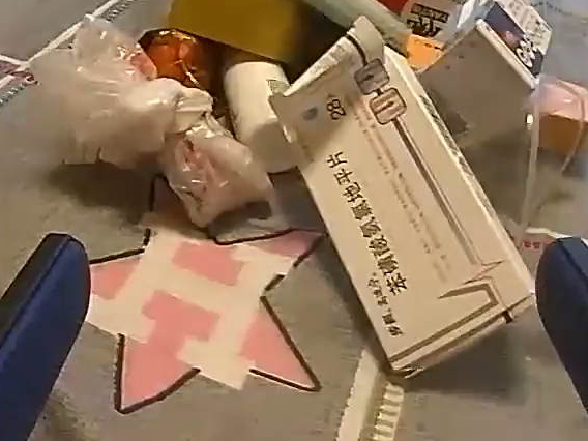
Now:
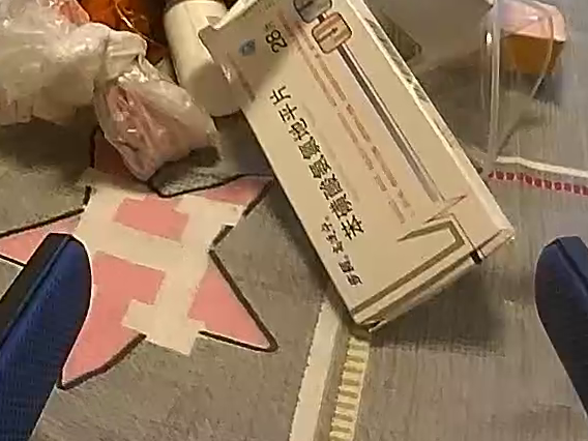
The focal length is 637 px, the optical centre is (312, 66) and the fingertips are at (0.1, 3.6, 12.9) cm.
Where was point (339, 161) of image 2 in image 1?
[388, 223]
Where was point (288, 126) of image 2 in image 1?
[342, 189]
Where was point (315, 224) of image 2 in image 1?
[362, 278]
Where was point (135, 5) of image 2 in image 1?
[197, 61]
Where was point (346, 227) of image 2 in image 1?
[391, 283]
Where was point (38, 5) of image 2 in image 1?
[110, 55]
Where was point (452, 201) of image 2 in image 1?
[489, 265]
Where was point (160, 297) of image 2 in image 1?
[214, 336]
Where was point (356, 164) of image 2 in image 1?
[404, 227]
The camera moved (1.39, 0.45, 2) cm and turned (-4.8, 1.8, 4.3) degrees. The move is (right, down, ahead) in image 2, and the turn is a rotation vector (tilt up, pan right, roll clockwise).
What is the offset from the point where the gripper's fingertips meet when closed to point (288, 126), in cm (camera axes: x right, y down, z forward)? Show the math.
Same point in image 1: (342, 189)
Lens distortion: small
Without the rotation = (342, 189) rotated by (4.8, -1.8, -4.3) degrees = (329, 133)
Disparity in x = 329 - 288 = 41 px
Pixels from centre = 329 - 312 = 17 px
Depth = (focal length * move right - pixels from centre * move ahead) / disparity = (637 * 1.39 - 17 * 2) / 41 = (885.43 - 34) / 41 = 851.43 / 41 = 20.8 cm
Right of the camera = (x - centre x) * depth / focal length = (288 - 312) * 20.8 / 637 = -0.8 cm
Down from the camera = (y - centre y) * depth / focal length = (126 - 66) * 20.8 / 637 = 2.0 cm
Offset = (right, down, depth) - fingertips = (-0.8, 2.0, 20.8) - (0.1, 3.6, 12.9) = (-0.9, -1.6, 7.9) cm
Is that point where the fingertips would close? no
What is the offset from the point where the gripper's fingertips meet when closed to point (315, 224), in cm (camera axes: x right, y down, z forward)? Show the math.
Same point in image 1: (362, 278)
Lens distortion: too large to triangulate
Depth by eye ~ 18.9 cm
Right of the camera = (x - centre x) * depth / focal length = (315 - 312) * 18.9 / 637 = 0.1 cm
Down from the camera = (y - centre y) * depth / focal length = (224 - 66) * 18.9 / 637 = 4.7 cm
Offset = (right, down, depth) - fingertips = (0.1, 4.7, 18.9) - (0.1, 3.6, 12.9) = (0.0, 1.1, 6.0) cm
Is that point where the fingertips would close? no
